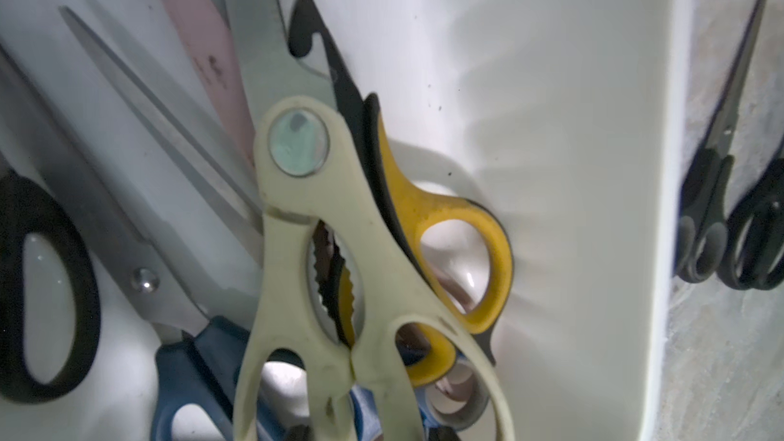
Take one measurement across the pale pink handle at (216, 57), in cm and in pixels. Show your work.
Actual size ≈ 1.2 cm
Edges: (195, 68), (233, 49)
Apparent size = √((233 - 195)² + (68 - 49)²) = 42 px
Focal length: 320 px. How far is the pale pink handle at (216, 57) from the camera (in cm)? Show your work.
Distance = focal length × actual size / apparent size = 320 × 1.2 / 42 = 9.1 cm
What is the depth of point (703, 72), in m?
0.161
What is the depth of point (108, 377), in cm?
10.3
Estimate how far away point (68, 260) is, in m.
0.090
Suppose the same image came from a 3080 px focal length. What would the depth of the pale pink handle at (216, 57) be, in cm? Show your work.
Distance = focal length × actual size / apparent size = 3080 × 1.2 / 42 = 88.0 cm
